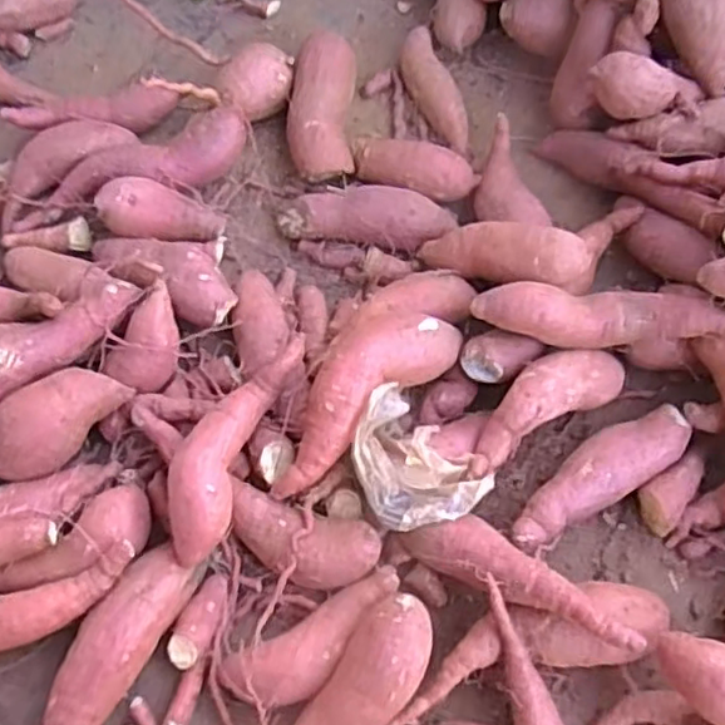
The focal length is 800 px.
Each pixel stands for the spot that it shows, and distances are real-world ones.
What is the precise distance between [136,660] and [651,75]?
1.818ft

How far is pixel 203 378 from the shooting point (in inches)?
23.05

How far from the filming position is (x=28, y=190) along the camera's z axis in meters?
0.66

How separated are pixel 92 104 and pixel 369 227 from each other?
10.78 inches

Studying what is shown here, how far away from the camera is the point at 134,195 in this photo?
0.61 metres

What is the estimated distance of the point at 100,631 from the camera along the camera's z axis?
478 mm

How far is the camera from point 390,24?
0.79 metres

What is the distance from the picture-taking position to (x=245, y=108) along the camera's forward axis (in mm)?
678

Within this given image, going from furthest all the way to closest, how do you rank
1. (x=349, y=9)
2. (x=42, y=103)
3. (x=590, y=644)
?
1. (x=349, y=9)
2. (x=42, y=103)
3. (x=590, y=644)

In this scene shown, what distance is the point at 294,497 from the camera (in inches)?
20.93

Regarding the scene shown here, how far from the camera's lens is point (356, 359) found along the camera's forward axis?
522 millimetres

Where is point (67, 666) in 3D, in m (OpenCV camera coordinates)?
(-0.177, 0.182, 0.478)

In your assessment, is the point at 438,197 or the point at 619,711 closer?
the point at 619,711

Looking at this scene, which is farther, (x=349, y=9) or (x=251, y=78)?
(x=349, y=9)

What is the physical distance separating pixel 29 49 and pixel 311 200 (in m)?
0.34

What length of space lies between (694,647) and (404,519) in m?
0.18

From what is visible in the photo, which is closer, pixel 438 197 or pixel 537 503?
pixel 537 503

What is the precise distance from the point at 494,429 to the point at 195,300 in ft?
0.76

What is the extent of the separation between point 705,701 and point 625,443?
16.7cm

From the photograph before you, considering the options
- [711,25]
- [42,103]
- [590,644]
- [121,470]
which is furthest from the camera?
[42,103]

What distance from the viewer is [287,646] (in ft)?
1.60

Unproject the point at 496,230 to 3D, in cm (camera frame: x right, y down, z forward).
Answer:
(9.7, -9.6, 58.0)

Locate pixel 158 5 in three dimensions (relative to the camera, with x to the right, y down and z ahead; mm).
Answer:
(-203, -355, 784)
